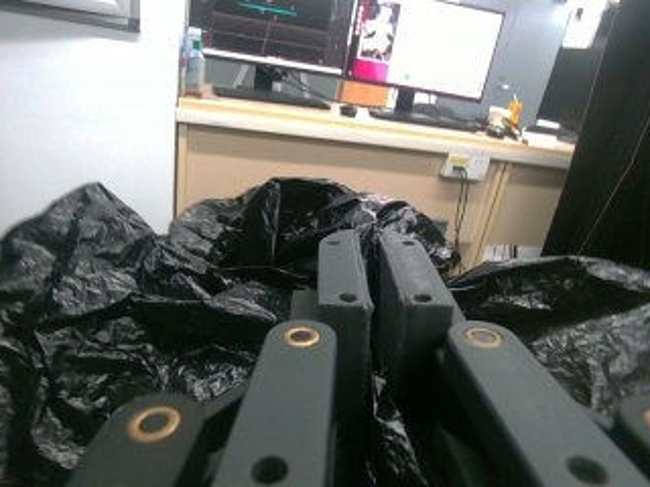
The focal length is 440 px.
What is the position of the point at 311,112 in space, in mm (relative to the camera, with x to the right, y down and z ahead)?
(-46, -457, 1541)

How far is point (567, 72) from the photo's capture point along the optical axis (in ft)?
6.864

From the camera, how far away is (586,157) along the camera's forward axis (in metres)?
1.383

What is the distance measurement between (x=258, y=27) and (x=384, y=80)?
20.80 inches

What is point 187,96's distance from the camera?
1371mm

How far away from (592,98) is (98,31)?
1.418m

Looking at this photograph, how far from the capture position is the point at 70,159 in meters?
1.286

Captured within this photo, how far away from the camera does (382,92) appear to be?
2052 millimetres

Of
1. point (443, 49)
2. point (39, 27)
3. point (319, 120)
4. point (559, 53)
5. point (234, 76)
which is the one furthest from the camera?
point (559, 53)

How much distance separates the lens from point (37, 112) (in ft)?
3.994

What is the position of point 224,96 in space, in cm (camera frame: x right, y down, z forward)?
(-34.6, -50.6, 151.2)

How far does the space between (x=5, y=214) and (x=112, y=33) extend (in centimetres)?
63.2

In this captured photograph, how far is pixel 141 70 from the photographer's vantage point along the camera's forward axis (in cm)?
123.2

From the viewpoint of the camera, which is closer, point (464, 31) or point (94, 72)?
point (94, 72)

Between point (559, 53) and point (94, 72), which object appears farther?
point (559, 53)

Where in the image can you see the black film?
[143, 305]

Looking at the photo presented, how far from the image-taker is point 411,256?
101mm

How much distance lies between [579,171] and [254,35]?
4.019 ft
